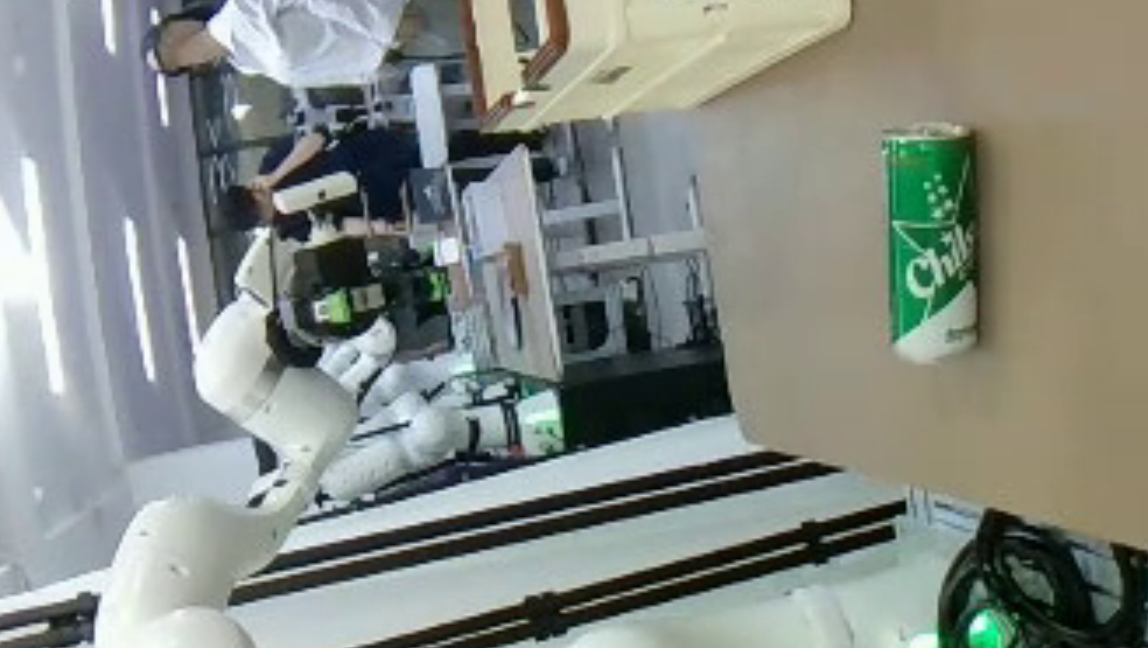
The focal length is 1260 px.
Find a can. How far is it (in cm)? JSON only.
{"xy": [925, 159], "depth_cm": 69.5}
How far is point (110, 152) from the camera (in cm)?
549.2
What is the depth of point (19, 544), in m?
4.015
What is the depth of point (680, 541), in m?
1.781
